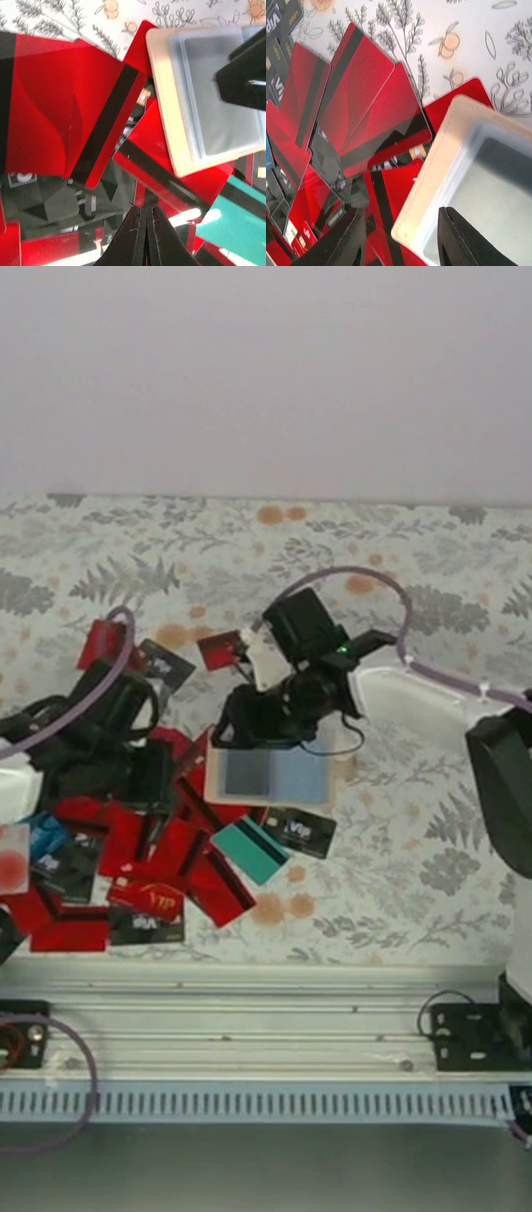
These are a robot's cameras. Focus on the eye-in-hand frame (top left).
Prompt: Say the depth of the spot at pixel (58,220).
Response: 152 mm

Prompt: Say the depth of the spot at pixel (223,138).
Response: 176 mm

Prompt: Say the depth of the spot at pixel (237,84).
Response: 106 mm

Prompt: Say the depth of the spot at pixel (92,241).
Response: 158 mm

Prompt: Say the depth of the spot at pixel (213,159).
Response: 173 mm

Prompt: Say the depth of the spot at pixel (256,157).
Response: 196 mm

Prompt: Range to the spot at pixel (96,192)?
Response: 158 mm

